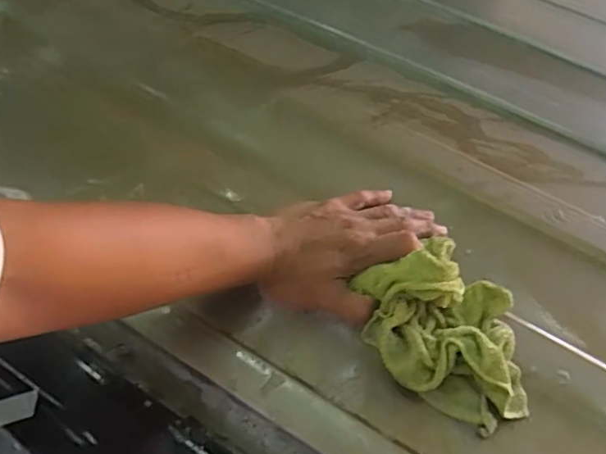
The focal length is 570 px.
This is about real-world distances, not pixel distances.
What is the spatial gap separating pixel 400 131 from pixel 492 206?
13.5 cm

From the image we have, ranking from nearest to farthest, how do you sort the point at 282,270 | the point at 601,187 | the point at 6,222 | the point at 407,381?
1. the point at 6,222
2. the point at 407,381
3. the point at 282,270
4. the point at 601,187

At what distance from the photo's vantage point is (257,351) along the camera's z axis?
0.474 metres

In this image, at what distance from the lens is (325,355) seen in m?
0.468

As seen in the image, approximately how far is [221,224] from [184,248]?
51 millimetres

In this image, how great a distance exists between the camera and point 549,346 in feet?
1.531

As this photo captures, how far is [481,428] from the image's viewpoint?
423 mm

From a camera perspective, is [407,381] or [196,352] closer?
[407,381]

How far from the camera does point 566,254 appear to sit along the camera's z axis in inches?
20.86

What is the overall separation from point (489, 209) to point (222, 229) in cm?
28.1

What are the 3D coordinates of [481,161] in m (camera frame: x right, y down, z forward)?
(0.193, -0.071, 0.604)

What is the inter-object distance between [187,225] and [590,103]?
0.538 meters

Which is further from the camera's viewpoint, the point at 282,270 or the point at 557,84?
the point at 557,84

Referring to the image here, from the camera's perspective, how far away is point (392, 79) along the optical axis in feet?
2.260

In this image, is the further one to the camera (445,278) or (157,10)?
(157,10)

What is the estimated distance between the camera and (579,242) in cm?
53.7

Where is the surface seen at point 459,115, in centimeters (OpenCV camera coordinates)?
(18.1, -13.0, 65.2)

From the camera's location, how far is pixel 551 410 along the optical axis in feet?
1.428

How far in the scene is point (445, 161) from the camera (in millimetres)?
603

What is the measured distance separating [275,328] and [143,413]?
0.120 metres

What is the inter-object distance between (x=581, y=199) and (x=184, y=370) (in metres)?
0.422

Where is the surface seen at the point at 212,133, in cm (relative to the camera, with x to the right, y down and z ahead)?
(-10.2, -10.6, 66.9)

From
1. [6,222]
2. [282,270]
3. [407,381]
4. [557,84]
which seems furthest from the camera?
[557,84]
